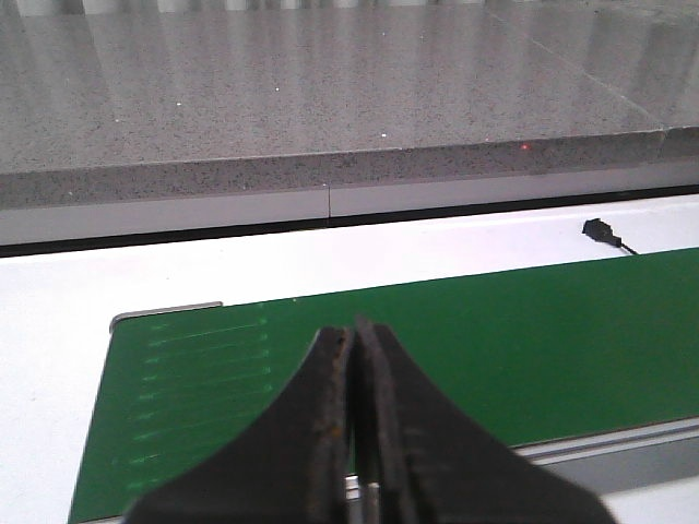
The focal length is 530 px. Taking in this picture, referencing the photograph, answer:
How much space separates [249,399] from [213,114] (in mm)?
396

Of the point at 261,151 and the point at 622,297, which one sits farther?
the point at 261,151

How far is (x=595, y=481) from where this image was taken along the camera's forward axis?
13.38 inches

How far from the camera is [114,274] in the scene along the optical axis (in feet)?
1.774

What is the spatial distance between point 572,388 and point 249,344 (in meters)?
0.212

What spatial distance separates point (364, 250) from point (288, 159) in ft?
0.408

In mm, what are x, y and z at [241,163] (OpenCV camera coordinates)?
(-110, -76, 542)

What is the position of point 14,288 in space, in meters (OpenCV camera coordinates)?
(-0.325, 0.049, 0.523)

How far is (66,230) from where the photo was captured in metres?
0.569

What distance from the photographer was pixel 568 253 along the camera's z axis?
0.568 m

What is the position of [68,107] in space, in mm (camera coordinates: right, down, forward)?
(-335, -155, 642)

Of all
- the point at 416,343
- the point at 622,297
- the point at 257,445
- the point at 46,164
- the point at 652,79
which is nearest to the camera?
the point at 257,445

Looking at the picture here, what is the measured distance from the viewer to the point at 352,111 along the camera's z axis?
0.635 m

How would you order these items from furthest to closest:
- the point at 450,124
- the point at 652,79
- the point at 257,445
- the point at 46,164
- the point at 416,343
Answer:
the point at 652,79, the point at 450,124, the point at 46,164, the point at 416,343, the point at 257,445

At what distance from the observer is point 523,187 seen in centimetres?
62.9

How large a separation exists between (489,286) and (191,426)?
238mm

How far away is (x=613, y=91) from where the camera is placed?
685 mm

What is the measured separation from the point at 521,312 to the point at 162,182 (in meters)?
0.366

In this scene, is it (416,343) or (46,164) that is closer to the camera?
(416,343)

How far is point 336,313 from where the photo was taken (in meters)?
0.395

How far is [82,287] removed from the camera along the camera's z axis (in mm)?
525

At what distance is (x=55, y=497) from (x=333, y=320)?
216 millimetres

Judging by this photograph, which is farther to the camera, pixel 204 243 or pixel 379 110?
pixel 379 110
